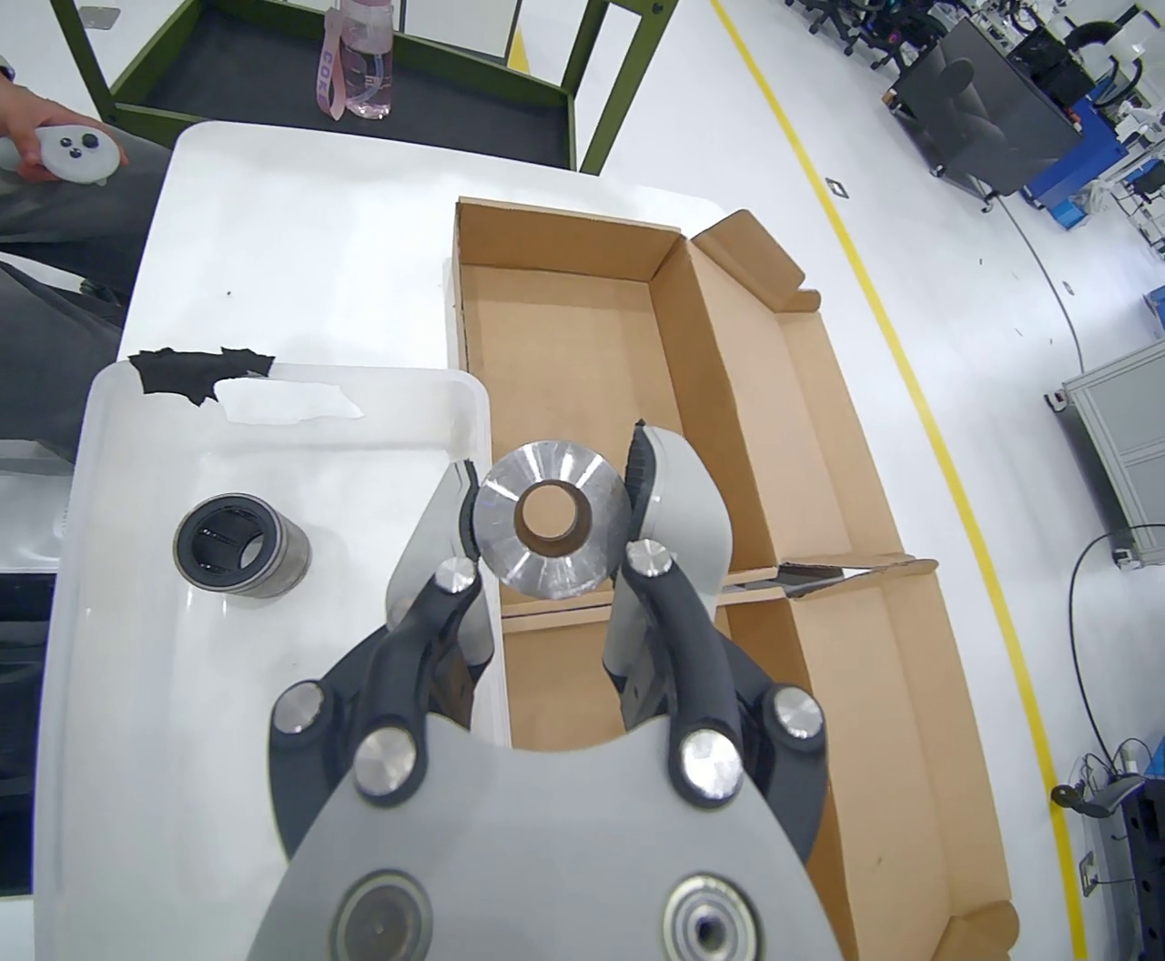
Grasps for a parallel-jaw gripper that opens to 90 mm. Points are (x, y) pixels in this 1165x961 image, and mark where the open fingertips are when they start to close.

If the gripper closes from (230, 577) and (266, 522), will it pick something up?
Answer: No

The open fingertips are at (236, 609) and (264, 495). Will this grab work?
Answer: Yes

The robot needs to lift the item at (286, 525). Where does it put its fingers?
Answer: [[210, 610], [284, 494]]

